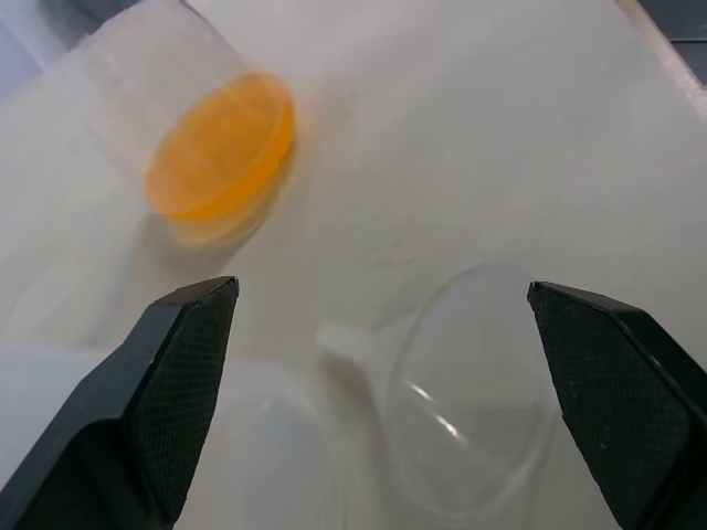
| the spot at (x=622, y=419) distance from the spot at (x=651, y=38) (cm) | 19.7 |
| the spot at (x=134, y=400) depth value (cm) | 5.7 |
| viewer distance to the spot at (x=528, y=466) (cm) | 11.7 |
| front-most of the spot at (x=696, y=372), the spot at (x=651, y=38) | spot at (x=696, y=372) |
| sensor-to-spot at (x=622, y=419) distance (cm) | 6.8 |
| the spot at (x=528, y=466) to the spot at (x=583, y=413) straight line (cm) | 4.8 |
